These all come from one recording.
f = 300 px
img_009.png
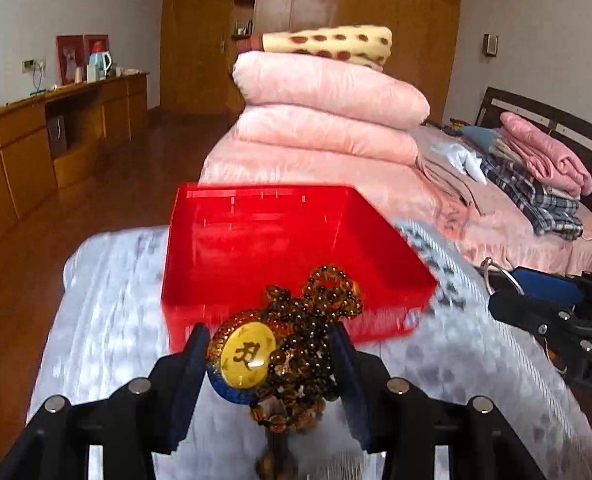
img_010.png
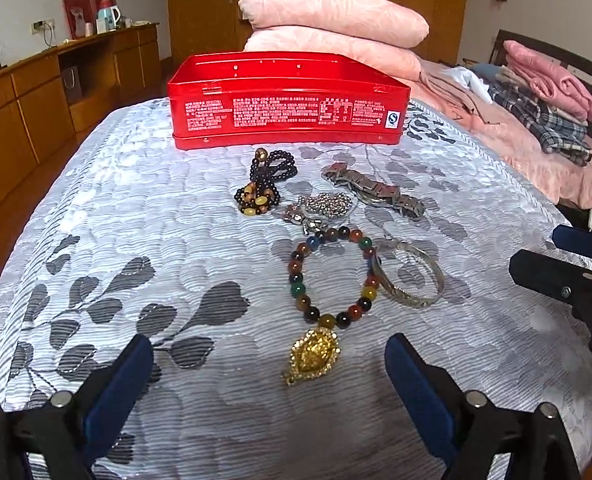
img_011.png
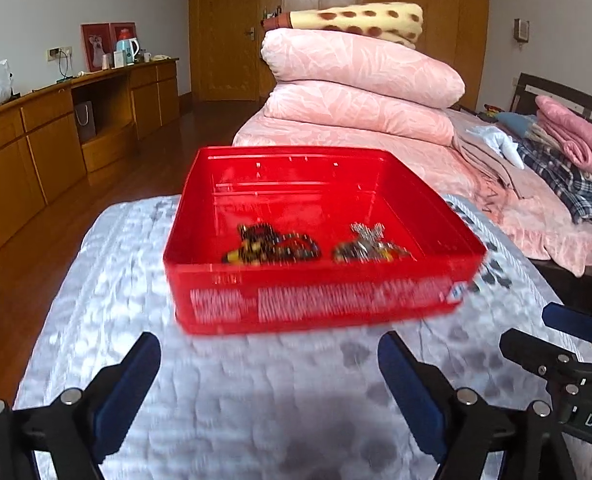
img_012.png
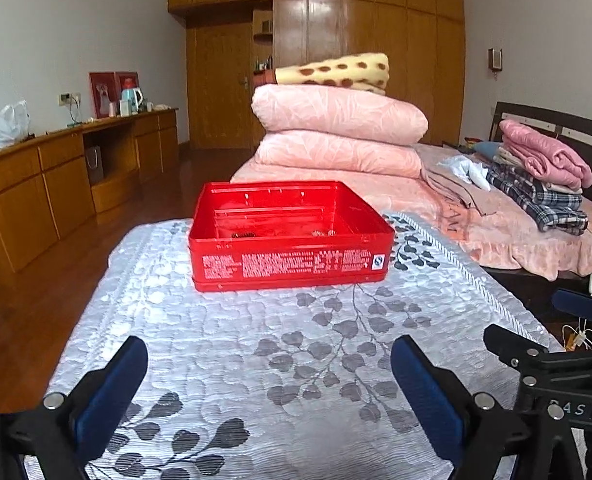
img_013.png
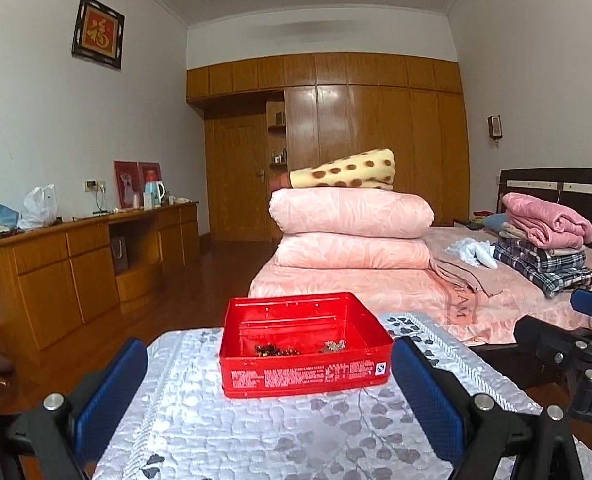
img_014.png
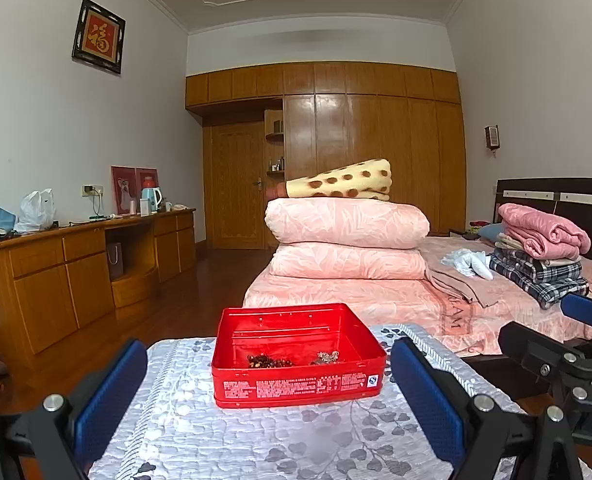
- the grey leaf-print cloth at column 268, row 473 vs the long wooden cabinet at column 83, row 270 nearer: the grey leaf-print cloth
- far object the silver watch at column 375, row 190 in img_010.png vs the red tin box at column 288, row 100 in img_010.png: the red tin box
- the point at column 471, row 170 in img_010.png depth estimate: 30 cm
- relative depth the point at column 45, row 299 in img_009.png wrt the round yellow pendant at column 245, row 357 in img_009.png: 68 cm
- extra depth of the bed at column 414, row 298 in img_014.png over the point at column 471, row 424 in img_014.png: 91 cm
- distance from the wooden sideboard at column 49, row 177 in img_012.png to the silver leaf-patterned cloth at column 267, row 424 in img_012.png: 171 cm
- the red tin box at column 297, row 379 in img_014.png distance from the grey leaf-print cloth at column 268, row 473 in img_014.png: 14 cm
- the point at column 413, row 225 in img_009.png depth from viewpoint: 51 cm
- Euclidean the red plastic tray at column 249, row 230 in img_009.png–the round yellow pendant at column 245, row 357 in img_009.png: 33 cm
